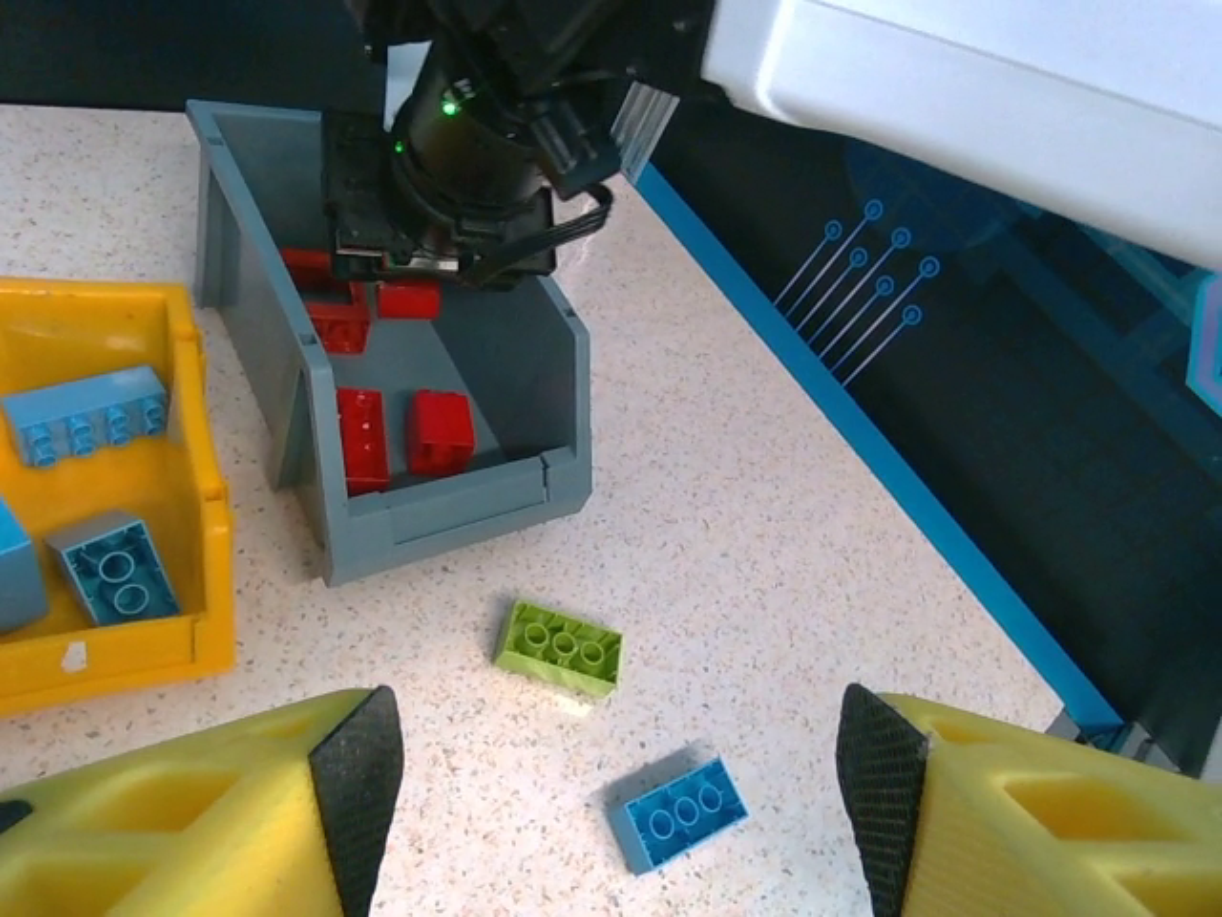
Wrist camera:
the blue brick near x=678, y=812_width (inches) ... 1.3
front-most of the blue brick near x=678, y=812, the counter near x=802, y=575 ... blue brick
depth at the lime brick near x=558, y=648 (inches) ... 15.9
